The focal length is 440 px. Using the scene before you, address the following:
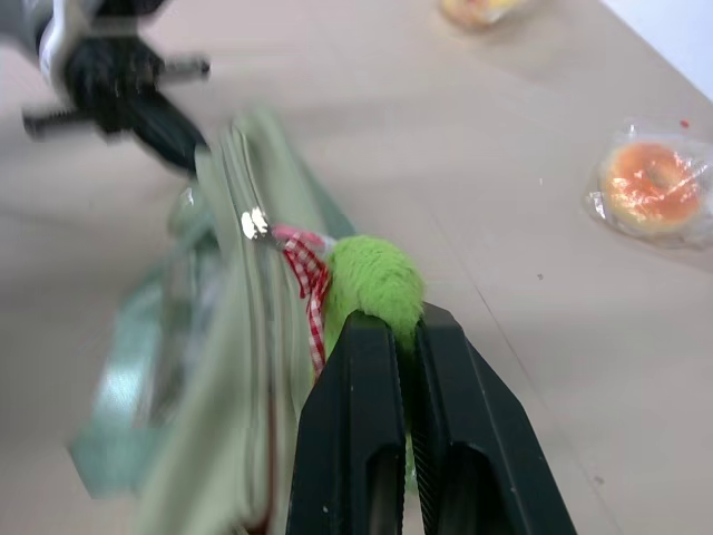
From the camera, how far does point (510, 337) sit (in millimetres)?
344

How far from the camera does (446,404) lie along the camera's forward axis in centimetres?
6.4

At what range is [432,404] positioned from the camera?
6.5 centimetres

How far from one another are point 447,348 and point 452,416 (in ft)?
0.043

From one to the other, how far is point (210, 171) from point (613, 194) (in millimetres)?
367

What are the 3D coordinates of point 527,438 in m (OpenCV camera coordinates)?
(0.025, 0.024, 0.062)

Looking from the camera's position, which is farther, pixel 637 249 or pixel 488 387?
pixel 637 249

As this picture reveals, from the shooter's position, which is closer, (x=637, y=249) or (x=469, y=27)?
(x=637, y=249)

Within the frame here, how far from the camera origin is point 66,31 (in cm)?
25.4

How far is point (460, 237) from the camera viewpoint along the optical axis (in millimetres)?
386

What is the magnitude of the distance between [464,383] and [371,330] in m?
0.018

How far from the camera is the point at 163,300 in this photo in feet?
0.977

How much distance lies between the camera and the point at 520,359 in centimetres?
33.5

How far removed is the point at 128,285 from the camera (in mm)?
341

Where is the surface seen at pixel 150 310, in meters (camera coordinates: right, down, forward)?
(-0.137, 0.029, 0.298)

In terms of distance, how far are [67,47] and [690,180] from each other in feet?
1.703

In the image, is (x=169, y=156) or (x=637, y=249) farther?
(x=637, y=249)

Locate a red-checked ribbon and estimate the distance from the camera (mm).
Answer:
(303, 265), 117 mm

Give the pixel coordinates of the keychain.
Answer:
(374,280)
